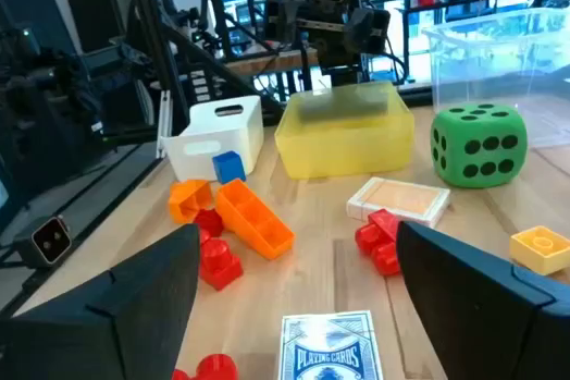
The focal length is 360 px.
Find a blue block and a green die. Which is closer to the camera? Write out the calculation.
Blue block: at (228, 169), depth ≈ 46.8 cm
Green die: at (478, 131), depth ≈ 37.5 cm
Comparison: 37.5 < 46.8
Closer to the camera: green die
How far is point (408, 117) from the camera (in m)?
0.481
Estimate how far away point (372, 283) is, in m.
0.306
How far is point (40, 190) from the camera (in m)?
2.917
